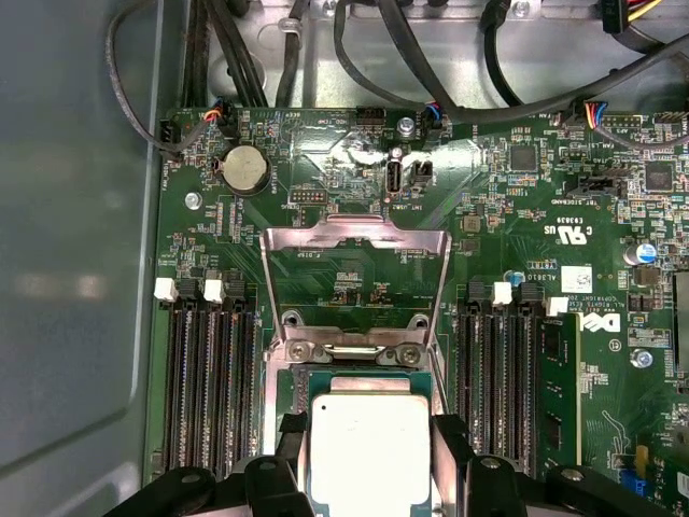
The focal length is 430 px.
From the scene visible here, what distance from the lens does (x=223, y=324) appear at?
183mm

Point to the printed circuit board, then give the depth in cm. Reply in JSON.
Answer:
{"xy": [516, 236], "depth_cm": 18.4}

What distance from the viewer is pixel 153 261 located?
0.189 metres

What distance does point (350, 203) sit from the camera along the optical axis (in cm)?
18.8

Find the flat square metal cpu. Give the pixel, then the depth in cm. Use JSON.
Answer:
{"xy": [368, 447], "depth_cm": 14.5}

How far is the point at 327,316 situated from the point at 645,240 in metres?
0.140

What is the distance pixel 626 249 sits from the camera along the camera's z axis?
0.594 feet

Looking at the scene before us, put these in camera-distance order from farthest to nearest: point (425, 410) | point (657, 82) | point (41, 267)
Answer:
point (657, 82), point (425, 410), point (41, 267)

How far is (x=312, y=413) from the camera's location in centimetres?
14.6

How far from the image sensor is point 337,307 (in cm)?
18.5

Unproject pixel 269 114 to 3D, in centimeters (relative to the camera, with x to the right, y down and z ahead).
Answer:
(-3.4, -6.8, 19.3)

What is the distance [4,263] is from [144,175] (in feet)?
0.267

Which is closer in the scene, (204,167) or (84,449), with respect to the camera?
(84,449)

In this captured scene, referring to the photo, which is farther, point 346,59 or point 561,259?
point 346,59

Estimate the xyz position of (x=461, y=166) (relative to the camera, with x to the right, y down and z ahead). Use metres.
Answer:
(0.052, -0.043, 0.188)

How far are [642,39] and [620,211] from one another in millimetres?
69

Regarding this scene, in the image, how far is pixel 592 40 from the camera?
8.00 inches

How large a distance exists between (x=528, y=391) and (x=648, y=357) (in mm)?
53

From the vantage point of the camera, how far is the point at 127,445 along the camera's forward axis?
0.571ft
